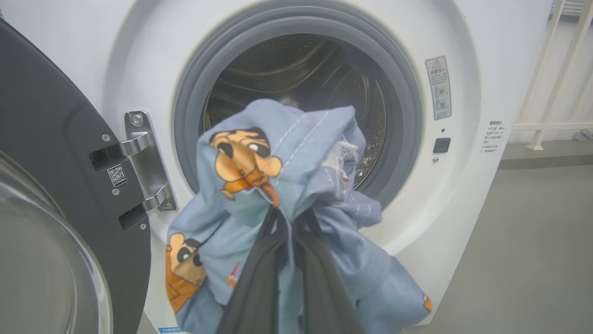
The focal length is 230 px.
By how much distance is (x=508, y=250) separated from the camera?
716 mm

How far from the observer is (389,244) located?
1.293ft

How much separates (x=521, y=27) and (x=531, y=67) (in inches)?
2.16

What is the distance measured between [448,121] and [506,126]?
8.1cm

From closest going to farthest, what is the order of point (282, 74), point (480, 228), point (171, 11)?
point (171, 11) → point (282, 74) → point (480, 228)

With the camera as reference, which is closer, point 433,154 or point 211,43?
point 211,43

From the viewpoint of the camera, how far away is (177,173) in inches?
12.01

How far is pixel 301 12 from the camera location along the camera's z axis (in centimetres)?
24.5

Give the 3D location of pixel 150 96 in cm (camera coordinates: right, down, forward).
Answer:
(-16.7, -7.4, 26.3)

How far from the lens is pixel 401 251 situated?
387 mm

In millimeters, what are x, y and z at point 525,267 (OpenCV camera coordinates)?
(705, 328, 654)

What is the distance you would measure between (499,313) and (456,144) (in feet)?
1.759

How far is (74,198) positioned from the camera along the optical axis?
195 mm

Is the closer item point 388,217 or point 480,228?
point 388,217

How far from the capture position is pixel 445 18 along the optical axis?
0.256 meters

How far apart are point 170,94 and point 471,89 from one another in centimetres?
37.9

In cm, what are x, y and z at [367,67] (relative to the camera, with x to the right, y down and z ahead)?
(9.4, -11.9, 29.1)

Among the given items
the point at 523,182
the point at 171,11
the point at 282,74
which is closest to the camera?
the point at 171,11

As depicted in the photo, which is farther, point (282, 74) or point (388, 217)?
point (282, 74)

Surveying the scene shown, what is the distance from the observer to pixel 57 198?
0.181m

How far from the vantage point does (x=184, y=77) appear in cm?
26.0

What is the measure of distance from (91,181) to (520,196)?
4.712ft

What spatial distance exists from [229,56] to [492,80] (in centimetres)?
32.6
